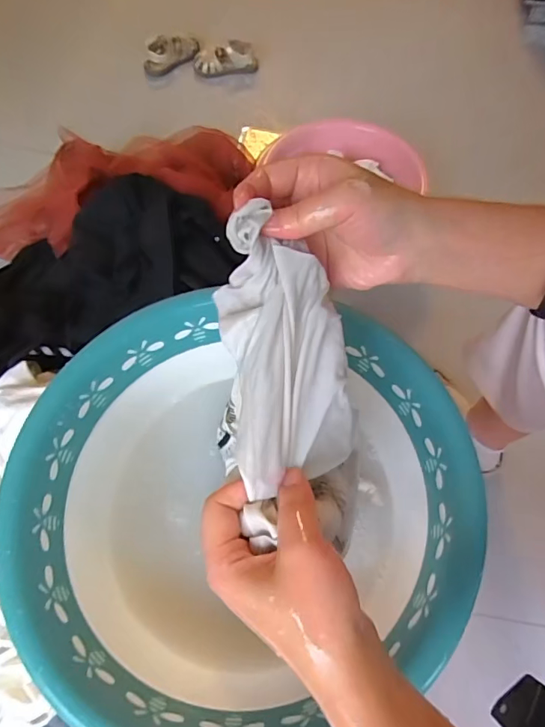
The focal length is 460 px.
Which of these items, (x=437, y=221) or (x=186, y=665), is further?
(x=186, y=665)

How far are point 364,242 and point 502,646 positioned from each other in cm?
66.2

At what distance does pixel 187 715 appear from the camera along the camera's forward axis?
0.315 metres

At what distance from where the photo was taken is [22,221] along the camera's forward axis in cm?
93.0

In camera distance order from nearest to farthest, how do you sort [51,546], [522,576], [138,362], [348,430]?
[348,430]
[51,546]
[138,362]
[522,576]

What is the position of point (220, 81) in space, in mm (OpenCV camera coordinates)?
(-128, -702, 1211)

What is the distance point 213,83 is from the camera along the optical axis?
121.5cm

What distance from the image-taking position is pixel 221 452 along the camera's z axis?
0.472m

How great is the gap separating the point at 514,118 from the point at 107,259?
1.063 metres

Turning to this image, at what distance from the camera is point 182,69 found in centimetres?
118.7

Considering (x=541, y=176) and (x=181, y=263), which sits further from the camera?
(x=541, y=176)

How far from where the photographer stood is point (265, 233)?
0.913 feet

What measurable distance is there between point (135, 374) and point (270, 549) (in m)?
0.259

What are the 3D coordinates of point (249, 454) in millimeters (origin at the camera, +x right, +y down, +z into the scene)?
(-12, 50, 250)

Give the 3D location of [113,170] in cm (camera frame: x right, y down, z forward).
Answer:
(-30.3, -36.7, 91.8)

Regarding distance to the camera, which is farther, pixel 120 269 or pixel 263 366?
pixel 120 269

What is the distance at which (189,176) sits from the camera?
75.6cm

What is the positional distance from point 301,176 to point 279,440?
164 millimetres

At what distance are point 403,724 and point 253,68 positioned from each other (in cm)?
135.3

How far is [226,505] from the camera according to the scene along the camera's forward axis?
250mm

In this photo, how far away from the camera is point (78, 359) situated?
403mm

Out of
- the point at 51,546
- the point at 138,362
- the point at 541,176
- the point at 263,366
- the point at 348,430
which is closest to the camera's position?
the point at 263,366

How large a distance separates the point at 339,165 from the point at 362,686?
0.276 metres
